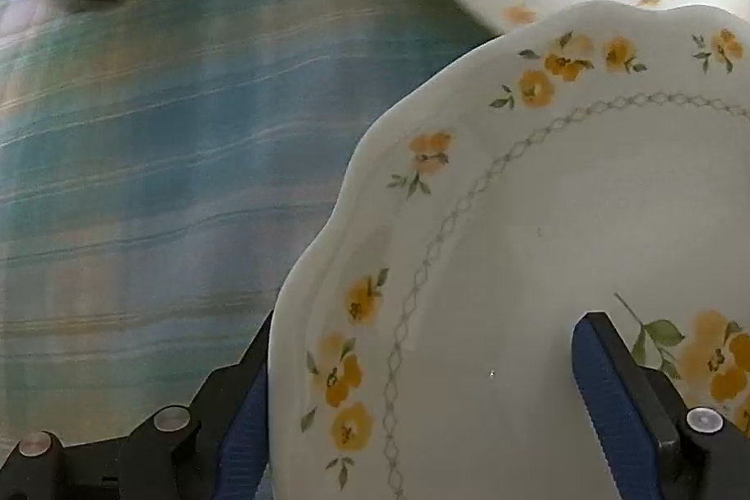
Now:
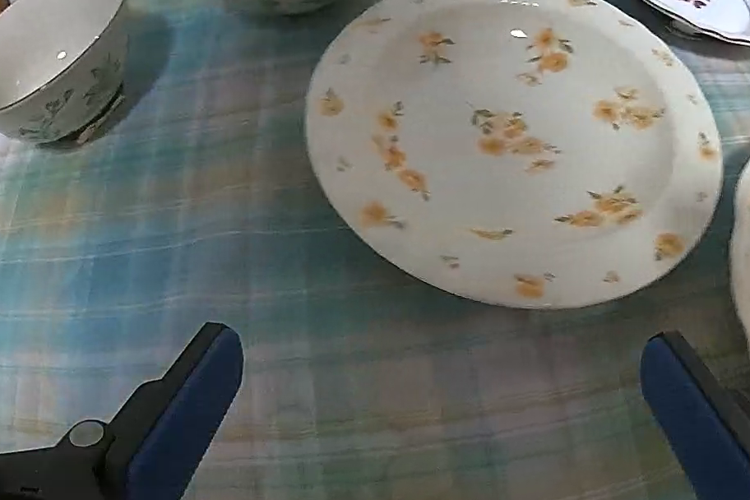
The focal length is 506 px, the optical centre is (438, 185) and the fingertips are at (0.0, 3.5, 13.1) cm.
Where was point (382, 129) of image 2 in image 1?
out of view
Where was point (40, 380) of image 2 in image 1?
[82, 262]
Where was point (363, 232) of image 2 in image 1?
[510, 32]
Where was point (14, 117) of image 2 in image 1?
out of view
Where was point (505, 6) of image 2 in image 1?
out of view
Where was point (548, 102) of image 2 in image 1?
out of view
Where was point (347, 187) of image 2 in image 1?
out of view
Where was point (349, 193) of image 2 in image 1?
out of view
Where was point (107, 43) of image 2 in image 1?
out of view
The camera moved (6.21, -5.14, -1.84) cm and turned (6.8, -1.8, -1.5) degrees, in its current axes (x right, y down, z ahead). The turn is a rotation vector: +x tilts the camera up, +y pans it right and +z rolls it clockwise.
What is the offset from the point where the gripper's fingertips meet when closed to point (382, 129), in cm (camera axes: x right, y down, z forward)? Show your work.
In image 1: out of view, so can't triangulate
Depth ≈ 24.2 cm
Right of the camera = (x - centre x) × depth / focal length = (382 - 438) × 24.2 / 506 = -2.7 cm
Down from the camera = (y - centre y) × depth / focal length = (129 - 185) × 24.2 / 506 = -2.7 cm
From the fingertips = (right, down, depth) - fingertips = (-2.7, -2.7, 24.2) - (0.0, 3.5, 13.1) = (-2.7, -6.2, 11.1) cm
Between the fingers? no
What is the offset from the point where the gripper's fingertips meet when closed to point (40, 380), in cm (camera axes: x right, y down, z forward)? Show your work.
In image 1: (82, 262)
Lens distortion: too large to triangulate
Depth ≈ 17.9 cm
Right of the camera ≈ -19.8 cm
Down from the camera ≈ 9.6 cm
From the fingertips = (right, down, depth) - fingertips = (-19.8, 9.6, 17.9) - (0.0, 3.5, 13.1) = (-19.8, 6.1, 4.8) cm
Between the fingers? no
